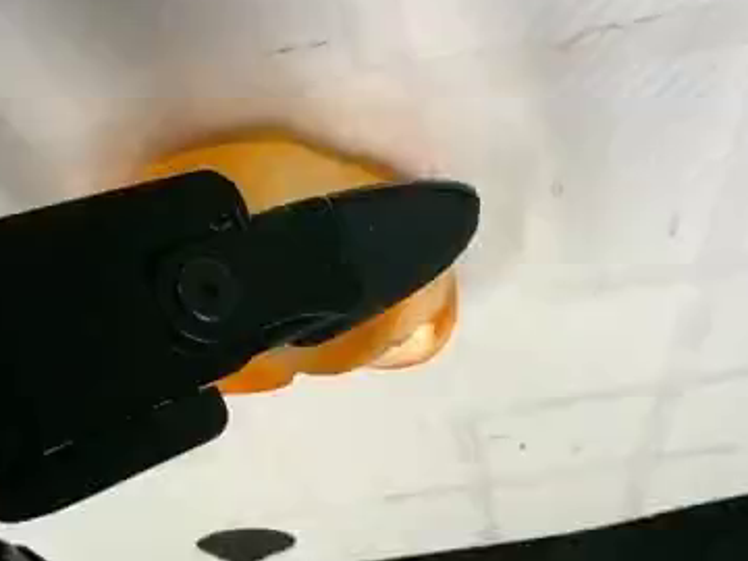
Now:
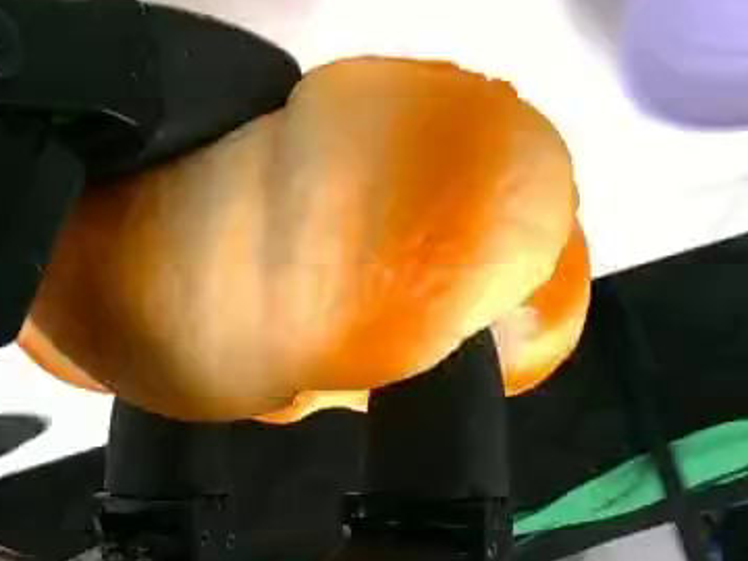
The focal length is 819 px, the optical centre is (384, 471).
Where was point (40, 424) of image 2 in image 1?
[285, 538]
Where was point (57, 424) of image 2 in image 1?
[299, 545]
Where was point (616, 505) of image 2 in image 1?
out of view
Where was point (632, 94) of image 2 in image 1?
out of view
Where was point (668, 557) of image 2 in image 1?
out of view
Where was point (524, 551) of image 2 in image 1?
out of view
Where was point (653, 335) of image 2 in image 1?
out of view
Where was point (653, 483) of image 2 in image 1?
out of view
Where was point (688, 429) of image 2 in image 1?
out of view
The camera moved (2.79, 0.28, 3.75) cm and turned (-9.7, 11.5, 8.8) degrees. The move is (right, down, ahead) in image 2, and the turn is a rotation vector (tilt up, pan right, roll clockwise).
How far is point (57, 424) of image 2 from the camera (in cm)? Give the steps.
In image 1: (299, 545)
Lens distortion: small
With the camera's turn undone = (299, 545) rotated by (9.7, -11.5, -8.8) degrees = (130, 432)
Shift in x = 130 - 57 = 73 px
Pixels from centre = 130 - 384 = -254 px
Depth = (focal length * move right - pixels from centre * move ahead) / shift = (819 * 2.79 - (-254) * 3.75) / 73 = (2285.01 - (-952.5)) / 73 = 3237.51 / 73 = 44.3 cm
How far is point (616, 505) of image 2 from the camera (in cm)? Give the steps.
In image 1: out of view, so can't triangulate
Depth by eye ~ 88.8 cm
